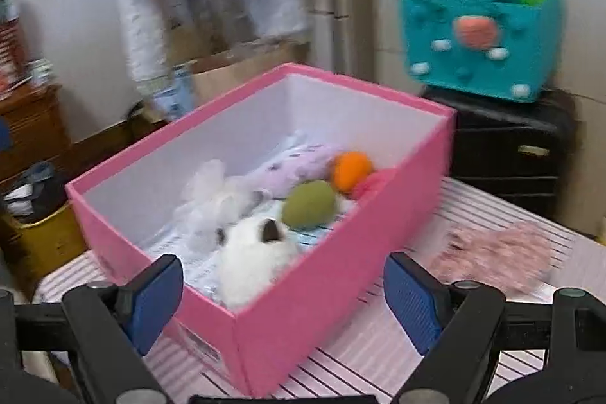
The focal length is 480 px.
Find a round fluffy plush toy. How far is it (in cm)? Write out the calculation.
Location: (259, 248)
Endpoints: (219, 288), (282, 225)
Apparent size = √((282 − 219)² + (288 − 225)²) = 89 px
Actual size ≈ 6.9 cm
Distance = focal length × actual size / apparent size = 480 × 6.9 / 89 = 37.2 cm
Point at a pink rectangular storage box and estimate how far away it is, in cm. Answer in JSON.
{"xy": [124, 198], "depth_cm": 41.2}
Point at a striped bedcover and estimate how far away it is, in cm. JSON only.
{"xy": [370, 358], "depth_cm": 33.6}
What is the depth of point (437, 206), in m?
0.47
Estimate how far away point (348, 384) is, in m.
0.32
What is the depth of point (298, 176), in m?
0.44
